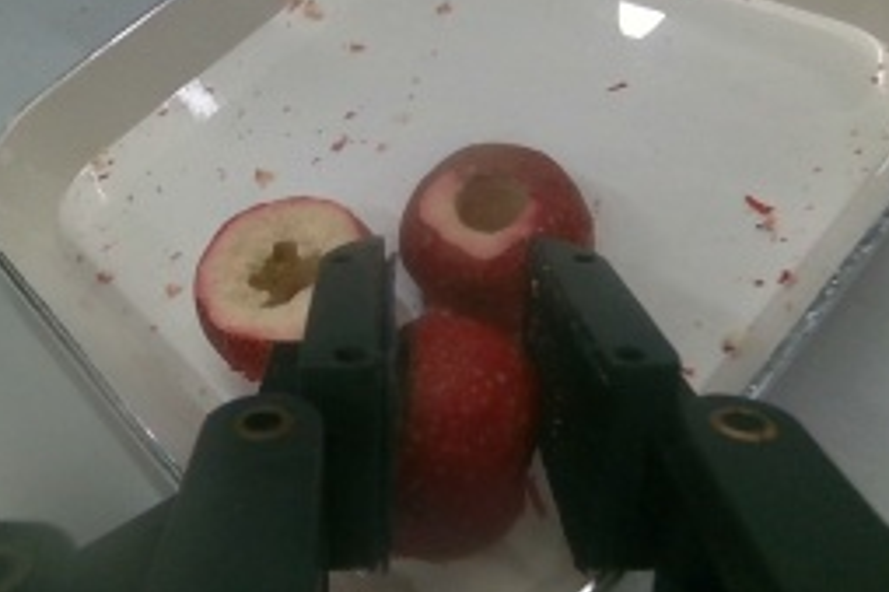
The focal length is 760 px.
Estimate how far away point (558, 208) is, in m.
0.11
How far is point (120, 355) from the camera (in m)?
0.14
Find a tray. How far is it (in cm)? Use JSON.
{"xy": [729, 43], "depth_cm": 14.7}
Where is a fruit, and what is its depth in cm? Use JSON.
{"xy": [271, 243], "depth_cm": 12.2}
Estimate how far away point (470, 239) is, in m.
0.11
